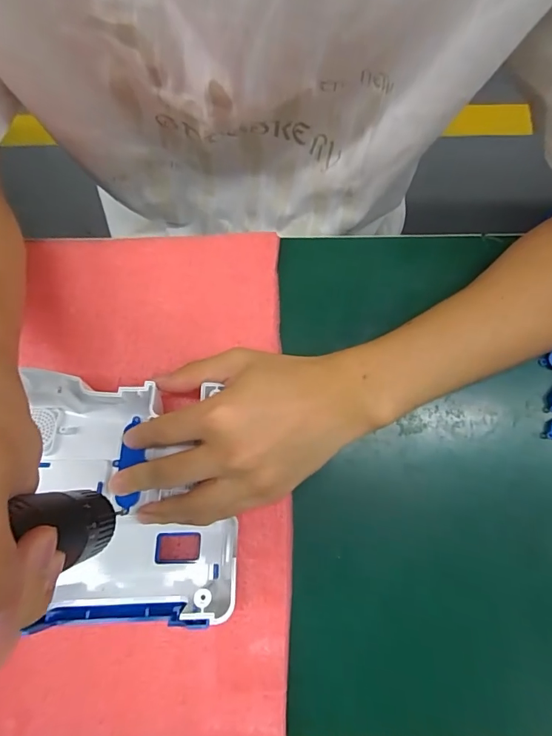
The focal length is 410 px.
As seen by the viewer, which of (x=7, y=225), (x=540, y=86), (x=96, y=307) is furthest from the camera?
(x=96, y=307)

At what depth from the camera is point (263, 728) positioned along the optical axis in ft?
0.807

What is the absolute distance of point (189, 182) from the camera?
38.2 cm

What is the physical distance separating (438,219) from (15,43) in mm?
888

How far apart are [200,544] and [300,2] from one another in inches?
11.87

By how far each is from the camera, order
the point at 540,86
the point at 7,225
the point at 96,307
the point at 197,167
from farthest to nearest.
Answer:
the point at 197,167 > the point at 96,307 > the point at 7,225 > the point at 540,86

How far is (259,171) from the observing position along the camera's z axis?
1.153ft

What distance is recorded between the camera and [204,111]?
26.3 centimetres

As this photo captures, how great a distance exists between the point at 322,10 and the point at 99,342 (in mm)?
241

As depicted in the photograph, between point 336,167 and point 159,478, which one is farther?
point 336,167

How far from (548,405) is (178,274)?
0.286 metres

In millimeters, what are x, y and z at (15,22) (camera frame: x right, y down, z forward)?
(-135, -180, 221)

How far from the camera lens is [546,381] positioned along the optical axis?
296 mm

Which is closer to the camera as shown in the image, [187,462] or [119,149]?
[187,462]

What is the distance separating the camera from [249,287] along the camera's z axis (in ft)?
1.009

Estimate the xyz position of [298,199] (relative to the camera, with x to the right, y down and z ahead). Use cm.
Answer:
(1.9, -14.1, 34.3)

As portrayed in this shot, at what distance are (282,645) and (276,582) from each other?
0.119 feet

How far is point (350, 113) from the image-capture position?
274mm

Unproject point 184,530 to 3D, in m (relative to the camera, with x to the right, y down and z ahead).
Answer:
(-0.059, 0.106, 0.273)

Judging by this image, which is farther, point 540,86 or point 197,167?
point 197,167

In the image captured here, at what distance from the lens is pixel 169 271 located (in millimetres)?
315

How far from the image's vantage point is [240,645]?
0.263 meters

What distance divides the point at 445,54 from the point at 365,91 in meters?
0.063
